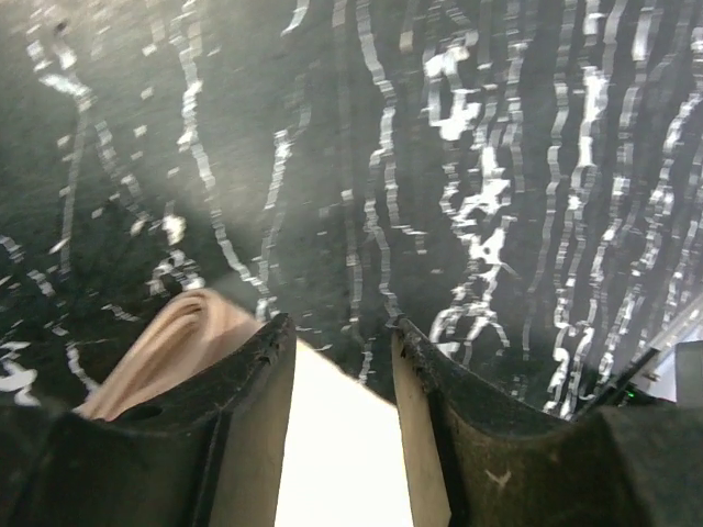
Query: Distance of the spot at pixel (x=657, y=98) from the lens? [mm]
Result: The depth is 349 mm.
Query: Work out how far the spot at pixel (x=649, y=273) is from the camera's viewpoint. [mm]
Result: Roughly 475 mm.
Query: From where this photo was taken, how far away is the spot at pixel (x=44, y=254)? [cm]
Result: That's 12.8 cm.
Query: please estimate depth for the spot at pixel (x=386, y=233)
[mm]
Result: Depth: 211 mm.
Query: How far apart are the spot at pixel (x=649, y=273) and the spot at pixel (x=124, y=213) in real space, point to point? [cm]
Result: Somewhere around 49.8 cm.
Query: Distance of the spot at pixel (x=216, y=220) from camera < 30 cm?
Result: Yes.
